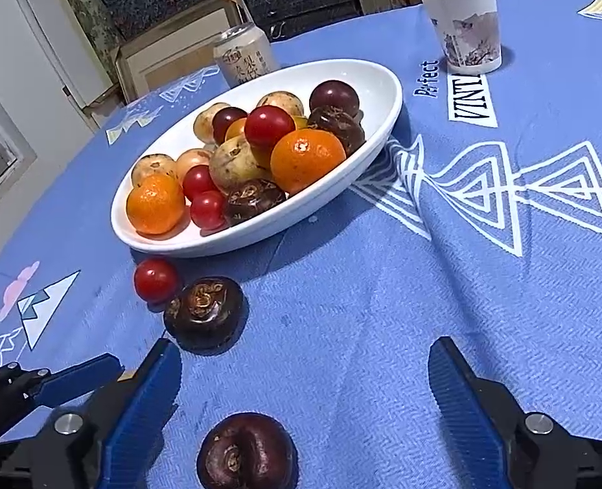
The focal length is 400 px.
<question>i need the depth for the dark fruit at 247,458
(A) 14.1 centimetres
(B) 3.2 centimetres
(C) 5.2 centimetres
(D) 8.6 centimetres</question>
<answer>A</answer>
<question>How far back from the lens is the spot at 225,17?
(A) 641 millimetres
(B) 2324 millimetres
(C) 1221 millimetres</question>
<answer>C</answer>
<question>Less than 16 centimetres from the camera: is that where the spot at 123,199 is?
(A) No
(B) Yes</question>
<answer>A</answer>
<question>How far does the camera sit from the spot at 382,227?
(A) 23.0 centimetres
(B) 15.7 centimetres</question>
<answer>A</answer>
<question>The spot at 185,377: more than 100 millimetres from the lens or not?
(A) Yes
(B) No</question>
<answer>A</answer>
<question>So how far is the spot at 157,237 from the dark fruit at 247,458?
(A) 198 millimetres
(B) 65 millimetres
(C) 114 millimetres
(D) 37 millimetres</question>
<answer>A</answer>
